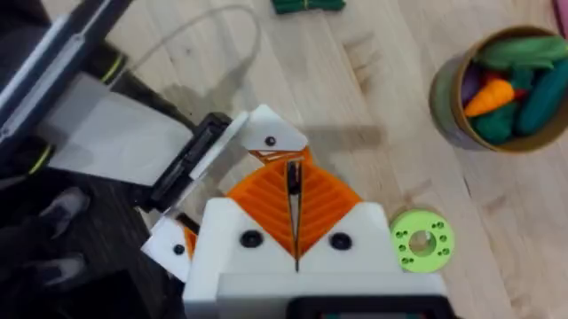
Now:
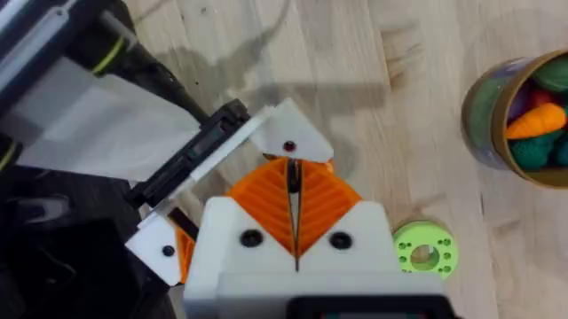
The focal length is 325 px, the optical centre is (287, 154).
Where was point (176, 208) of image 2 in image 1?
[182, 213]
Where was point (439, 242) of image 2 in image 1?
[433, 226]
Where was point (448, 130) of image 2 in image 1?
[420, 122]
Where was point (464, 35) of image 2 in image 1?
[417, 37]
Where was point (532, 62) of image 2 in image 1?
[472, 46]
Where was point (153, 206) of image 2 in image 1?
[162, 212]
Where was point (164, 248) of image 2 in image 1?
[175, 247]
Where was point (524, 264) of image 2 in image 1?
[519, 237]
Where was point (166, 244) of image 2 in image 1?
[177, 243]
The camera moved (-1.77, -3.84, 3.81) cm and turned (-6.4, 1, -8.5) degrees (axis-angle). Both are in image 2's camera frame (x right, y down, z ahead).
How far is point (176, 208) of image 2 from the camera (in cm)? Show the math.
Same point in image 1: (182, 213)
Lens distortion: small
With the camera's turn undone = (182, 213) rotated by (6.4, -1, 8.5) degrees = (172, 160)
Shift in y = 160 − 208 = -48 px
Pixels from centre = 160 − 154 = 6 px
Depth = (focal length × move down − pixels from centre × move ahead) ÷ shift = (325 × (-3.84) − 6 × 3.81) ÷ (-48) = (-1248 − 22.86) ÷ (-48) = -1270.86 ÷ (-48) = 26.5 cm
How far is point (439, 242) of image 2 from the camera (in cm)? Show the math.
Same point in image 1: (433, 226)
Lens distortion: small
With the camera's turn undone = (433, 226) rotated by (6.4, -1, 8.5) degrees = (414, 208)
Shift in y = 208 − 242 = -34 px
Pixels from centre = 208 − 154 = 54 px
Depth = (focal length × move down − pixels from centre × move ahead) ÷ shift = (325 × (-3.84) − 54 × 3.81) ÷ (-34) = (-1248 − 205.74) ÷ (-34) = -1453.74 ÷ (-34) = 42.8 cm
